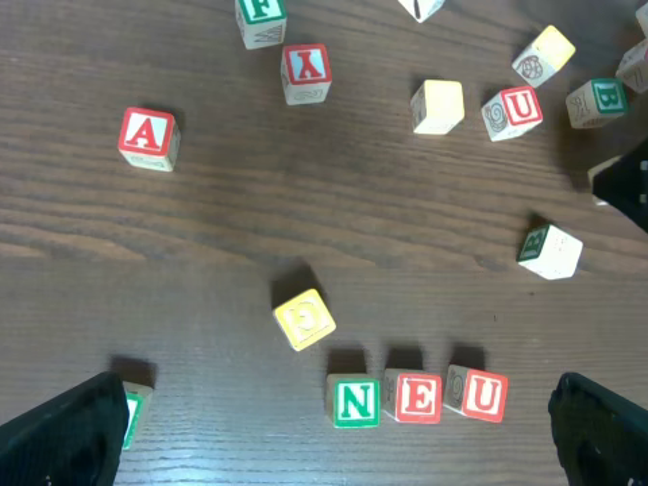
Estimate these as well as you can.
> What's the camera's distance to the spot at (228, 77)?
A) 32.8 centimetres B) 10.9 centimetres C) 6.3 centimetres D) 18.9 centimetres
A
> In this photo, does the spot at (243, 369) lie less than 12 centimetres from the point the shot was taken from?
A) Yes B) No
B
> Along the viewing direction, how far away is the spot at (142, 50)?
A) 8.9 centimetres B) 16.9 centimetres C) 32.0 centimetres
C
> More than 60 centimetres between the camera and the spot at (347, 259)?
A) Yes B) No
B
